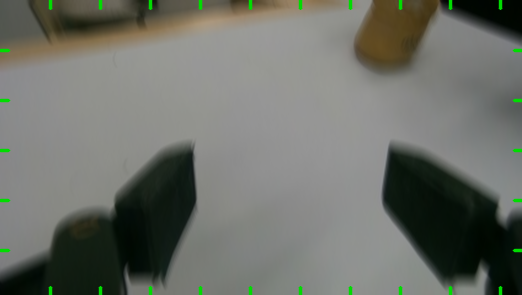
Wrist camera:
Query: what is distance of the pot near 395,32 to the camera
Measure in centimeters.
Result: 31.7 cm.
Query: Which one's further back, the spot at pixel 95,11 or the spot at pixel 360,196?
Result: The spot at pixel 95,11, it's more distant.
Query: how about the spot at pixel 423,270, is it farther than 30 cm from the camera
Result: no
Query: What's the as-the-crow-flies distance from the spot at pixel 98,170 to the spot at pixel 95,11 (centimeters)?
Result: My estimate is 171.0 cm.
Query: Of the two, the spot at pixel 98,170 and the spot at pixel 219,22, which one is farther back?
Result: The spot at pixel 219,22 is deeper.
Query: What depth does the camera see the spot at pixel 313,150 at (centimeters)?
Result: 24.4 cm or so.
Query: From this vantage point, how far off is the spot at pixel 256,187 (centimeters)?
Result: 21.3 cm or so.
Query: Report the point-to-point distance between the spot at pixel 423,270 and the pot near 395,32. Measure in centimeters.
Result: Somewhere around 26.6 cm.
